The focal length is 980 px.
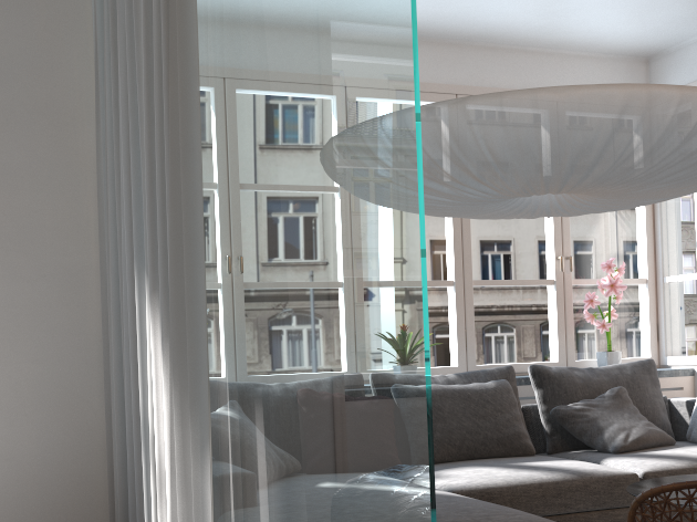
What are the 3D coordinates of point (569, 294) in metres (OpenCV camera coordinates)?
(1.35, 0.21, 5.99)

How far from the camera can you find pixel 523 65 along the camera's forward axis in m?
6.03

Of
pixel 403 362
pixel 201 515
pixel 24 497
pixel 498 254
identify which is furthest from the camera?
pixel 498 254

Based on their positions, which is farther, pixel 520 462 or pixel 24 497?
pixel 520 462

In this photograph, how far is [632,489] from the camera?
3.31 metres

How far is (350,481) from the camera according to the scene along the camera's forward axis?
1693 mm

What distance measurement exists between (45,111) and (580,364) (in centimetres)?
349

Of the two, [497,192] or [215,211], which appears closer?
[215,211]

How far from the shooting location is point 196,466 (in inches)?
92.6

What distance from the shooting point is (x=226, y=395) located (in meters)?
2.52

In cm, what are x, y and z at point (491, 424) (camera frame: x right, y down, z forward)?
(71, 80, 475)

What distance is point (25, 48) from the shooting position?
4.06m

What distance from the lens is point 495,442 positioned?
15.4ft

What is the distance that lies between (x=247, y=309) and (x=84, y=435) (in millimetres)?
1949

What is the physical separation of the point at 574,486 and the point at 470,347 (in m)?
1.67

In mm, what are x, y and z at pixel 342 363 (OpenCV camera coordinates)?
(-11, 182, 1727)

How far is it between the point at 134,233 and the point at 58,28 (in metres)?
1.47

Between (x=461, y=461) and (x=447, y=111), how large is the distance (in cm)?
241

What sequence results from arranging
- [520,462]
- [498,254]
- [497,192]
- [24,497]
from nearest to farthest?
[497,192] → [24,497] → [520,462] → [498,254]

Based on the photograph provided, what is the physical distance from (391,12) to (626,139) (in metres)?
1.30

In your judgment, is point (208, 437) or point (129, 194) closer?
point (208, 437)

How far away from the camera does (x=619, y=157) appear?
2.71m

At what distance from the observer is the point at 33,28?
4.08 m
